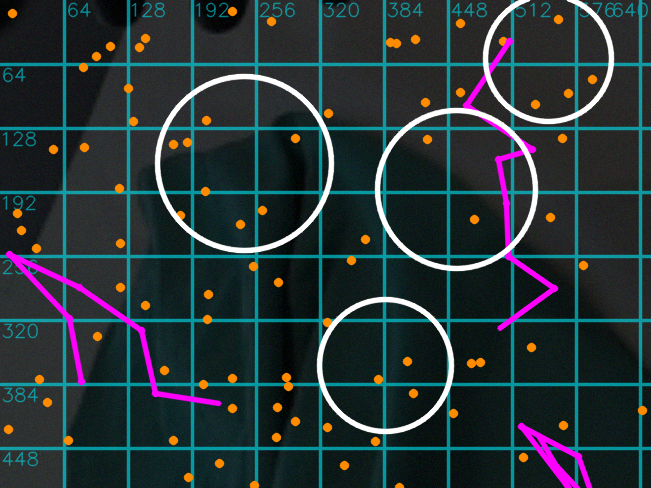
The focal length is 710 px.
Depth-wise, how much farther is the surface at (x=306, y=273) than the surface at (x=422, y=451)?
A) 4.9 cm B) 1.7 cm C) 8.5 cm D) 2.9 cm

C

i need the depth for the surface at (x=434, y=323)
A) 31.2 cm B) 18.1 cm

B

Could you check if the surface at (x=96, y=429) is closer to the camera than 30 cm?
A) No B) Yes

A

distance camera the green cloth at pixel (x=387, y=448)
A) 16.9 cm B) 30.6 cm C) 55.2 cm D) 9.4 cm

A

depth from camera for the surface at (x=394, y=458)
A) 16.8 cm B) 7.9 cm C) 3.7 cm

A

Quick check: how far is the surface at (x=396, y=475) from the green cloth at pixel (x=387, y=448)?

0.6 cm

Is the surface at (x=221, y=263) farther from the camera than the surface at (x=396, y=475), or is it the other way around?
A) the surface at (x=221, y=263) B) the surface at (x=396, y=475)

A

